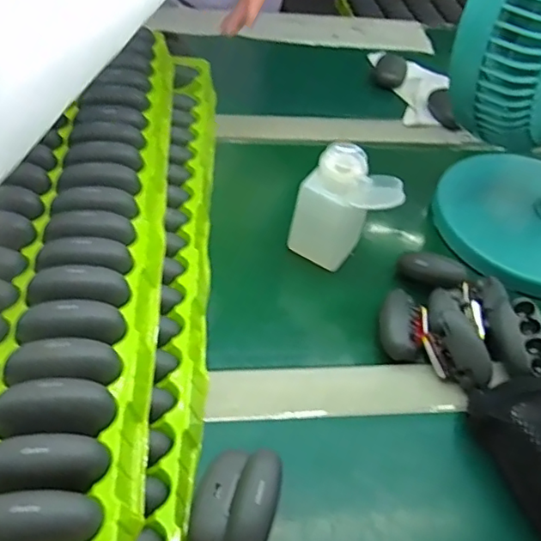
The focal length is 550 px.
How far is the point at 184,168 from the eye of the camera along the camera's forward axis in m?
0.540

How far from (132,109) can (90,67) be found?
0.591ft

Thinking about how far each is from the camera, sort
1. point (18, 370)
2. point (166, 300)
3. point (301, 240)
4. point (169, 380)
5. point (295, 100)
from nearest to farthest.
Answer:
point (18, 370) < point (169, 380) < point (166, 300) < point (301, 240) < point (295, 100)

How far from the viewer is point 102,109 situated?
0.508 meters

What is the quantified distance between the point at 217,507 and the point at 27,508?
0.109 metres

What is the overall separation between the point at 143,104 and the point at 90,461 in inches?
14.27

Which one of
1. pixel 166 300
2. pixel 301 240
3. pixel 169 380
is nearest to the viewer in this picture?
pixel 169 380

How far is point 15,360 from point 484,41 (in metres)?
0.387

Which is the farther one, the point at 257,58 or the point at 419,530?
the point at 257,58

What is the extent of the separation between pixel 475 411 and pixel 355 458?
0.092 meters

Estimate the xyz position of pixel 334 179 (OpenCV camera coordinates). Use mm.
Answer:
(53, -75, 453)

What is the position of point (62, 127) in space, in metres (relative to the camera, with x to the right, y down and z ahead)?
(-0.192, -0.132, 0.508)

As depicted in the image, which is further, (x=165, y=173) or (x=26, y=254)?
(x=165, y=173)

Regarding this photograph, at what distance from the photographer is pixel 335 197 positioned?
45.5 centimetres

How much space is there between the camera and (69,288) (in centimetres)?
37.5

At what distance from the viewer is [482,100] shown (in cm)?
43.8

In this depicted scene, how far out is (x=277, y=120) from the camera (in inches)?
25.99

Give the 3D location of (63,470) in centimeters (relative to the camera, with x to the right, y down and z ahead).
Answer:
(-10.9, 10.5, 28.9)

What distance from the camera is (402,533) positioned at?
0.355 meters

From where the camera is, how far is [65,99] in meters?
0.334

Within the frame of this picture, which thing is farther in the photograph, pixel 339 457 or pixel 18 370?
pixel 339 457

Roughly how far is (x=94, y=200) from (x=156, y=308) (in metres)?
0.102

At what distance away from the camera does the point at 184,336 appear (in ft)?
1.340
